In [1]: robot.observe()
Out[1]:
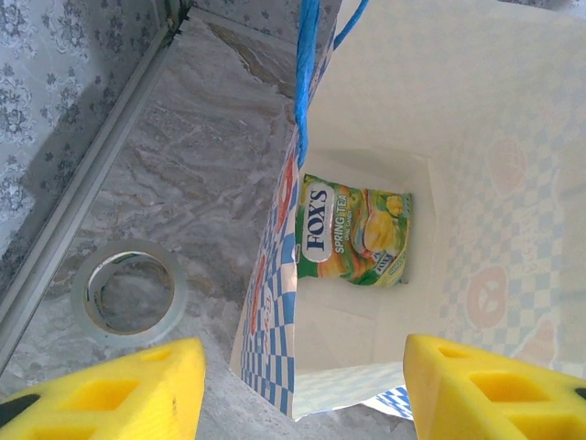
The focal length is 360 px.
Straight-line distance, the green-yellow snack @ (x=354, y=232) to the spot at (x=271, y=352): 0.276 m.
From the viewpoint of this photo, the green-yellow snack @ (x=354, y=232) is 0.421 m away.
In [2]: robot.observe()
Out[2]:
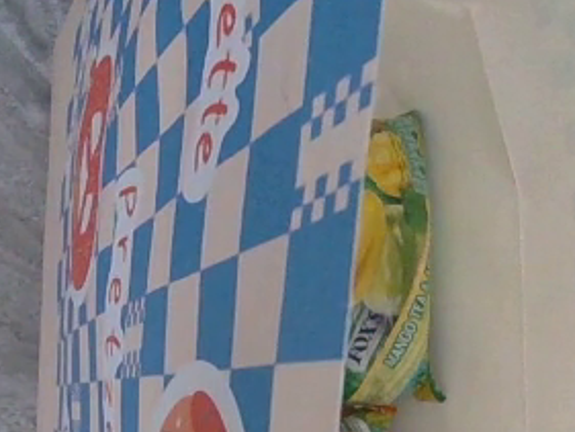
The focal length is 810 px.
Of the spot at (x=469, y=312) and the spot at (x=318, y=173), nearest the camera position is the spot at (x=318, y=173).
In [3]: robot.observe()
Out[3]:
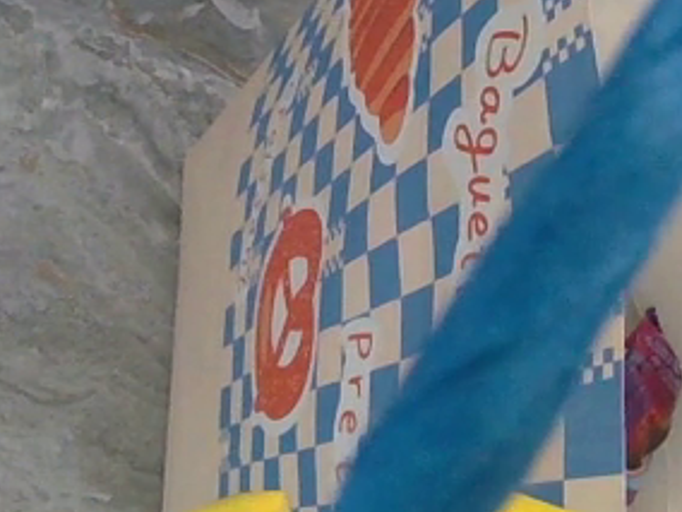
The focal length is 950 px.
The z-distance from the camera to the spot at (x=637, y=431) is 0.351 m.
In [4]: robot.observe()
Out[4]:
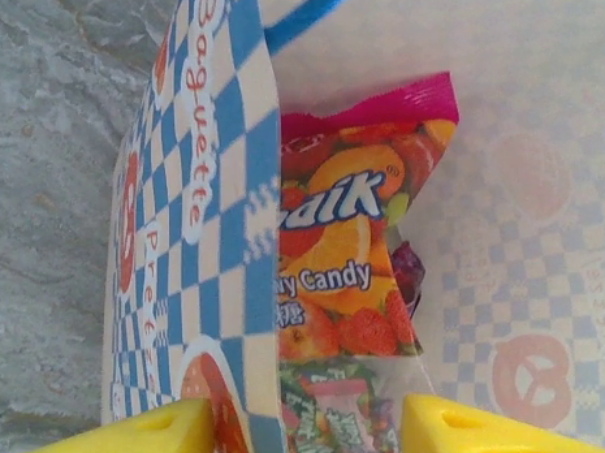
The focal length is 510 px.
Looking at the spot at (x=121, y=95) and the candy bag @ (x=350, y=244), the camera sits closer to the candy bag @ (x=350, y=244).
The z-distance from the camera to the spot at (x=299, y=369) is 0.239 m.
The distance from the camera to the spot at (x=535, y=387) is 0.272 m.
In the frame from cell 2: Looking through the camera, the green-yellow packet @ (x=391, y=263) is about 0.343 m away.
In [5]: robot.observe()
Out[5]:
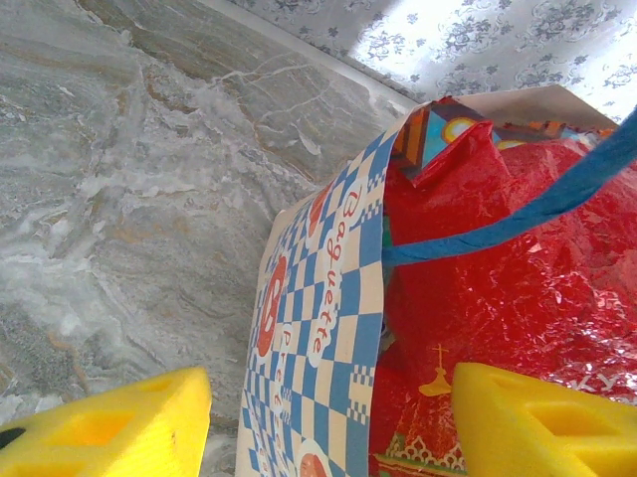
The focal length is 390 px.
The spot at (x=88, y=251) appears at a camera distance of 0.294 m.
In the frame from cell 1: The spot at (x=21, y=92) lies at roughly 0.330 m from the camera.
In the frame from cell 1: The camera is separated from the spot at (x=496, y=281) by 0.281 m.
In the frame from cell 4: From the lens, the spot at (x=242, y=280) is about 0.083 m away.
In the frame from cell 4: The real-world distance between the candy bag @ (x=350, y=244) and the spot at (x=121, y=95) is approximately 0.229 m.
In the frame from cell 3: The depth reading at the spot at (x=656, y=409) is 0.353 m.
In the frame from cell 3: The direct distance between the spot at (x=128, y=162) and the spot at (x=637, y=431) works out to 0.229 m.
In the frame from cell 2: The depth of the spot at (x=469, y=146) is 0.352 m.
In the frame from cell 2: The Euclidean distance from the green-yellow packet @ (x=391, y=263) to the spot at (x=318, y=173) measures 0.270 m.
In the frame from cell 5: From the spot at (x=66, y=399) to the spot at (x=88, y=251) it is 0.106 m.
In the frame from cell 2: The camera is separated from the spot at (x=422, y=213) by 0.348 m.
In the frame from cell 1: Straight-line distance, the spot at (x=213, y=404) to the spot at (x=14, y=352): 0.200 m.
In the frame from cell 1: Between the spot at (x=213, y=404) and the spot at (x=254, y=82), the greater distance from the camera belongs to the spot at (x=254, y=82).
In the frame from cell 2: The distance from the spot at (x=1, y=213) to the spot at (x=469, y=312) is 0.199 m.
